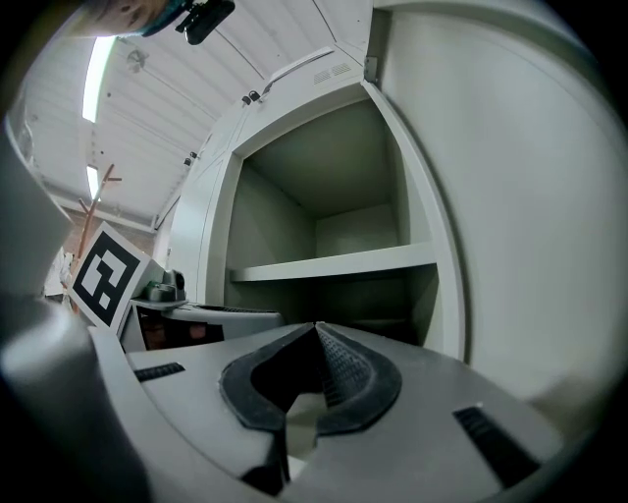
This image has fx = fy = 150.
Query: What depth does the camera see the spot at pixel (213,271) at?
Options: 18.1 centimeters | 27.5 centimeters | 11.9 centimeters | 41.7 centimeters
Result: 18.1 centimeters
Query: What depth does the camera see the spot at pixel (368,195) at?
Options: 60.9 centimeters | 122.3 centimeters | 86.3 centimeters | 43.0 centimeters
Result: 43.0 centimeters
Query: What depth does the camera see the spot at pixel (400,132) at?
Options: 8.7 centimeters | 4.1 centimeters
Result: 8.7 centimeters
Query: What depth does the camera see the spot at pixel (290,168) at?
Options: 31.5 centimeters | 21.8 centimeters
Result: 31.5 centimeters
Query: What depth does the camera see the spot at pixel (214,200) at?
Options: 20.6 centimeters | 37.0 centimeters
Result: 20.6 centimeters
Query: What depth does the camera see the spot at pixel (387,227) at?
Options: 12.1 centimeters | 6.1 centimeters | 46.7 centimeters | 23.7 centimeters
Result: 46.7 centimeters
